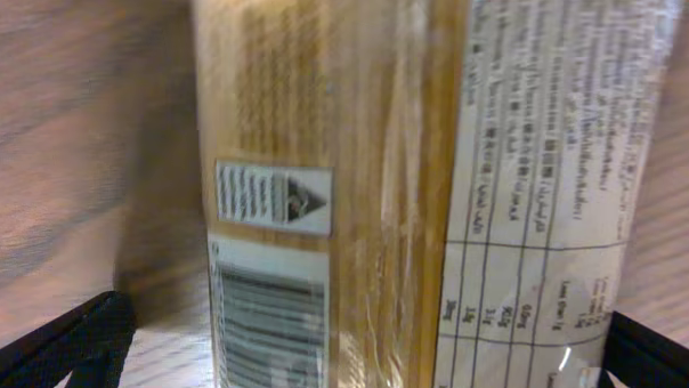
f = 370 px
How far apart, point to point, are the surface at 66,288 and the surface at 688,287?
(1) 16.6 cm (2) 33.1 cm
(1)
How much distance separates the camera from the surface at 468,217?
(1) 10.9 cm (2) 31.7 cm (3) 18.6 cm (4) 6.4 cm
(4)
Find the distance between the surface at 557,218 and the camera.
(1) 3.6 cm (2) 6.2 cm
(2)
dist the surface at 29,280 to the surface at 468,217?
(1) 22.9 cm (2) 11.4 cm
(2)
